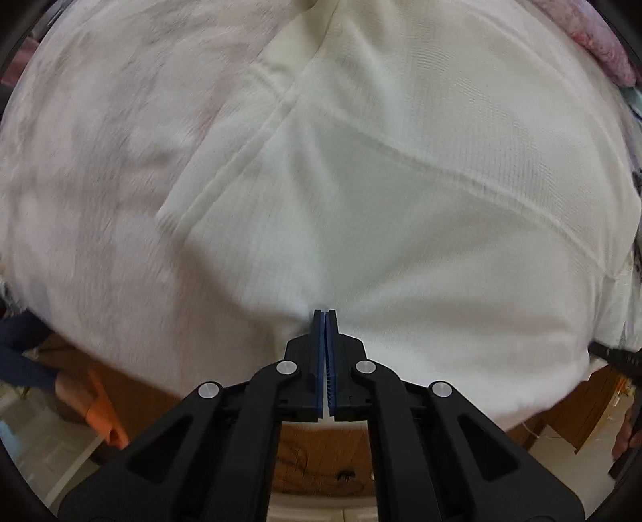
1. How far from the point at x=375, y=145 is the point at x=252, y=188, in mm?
70 mm
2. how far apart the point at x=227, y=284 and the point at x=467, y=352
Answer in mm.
152 mm
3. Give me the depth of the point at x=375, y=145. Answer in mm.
122 mm
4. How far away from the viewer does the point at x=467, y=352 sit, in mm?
132 mm
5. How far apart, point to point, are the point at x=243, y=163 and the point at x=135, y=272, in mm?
98 mm
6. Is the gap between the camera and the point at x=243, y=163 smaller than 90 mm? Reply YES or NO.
NO
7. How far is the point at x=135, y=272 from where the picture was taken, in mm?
125 mm
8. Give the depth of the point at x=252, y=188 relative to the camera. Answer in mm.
121 mm
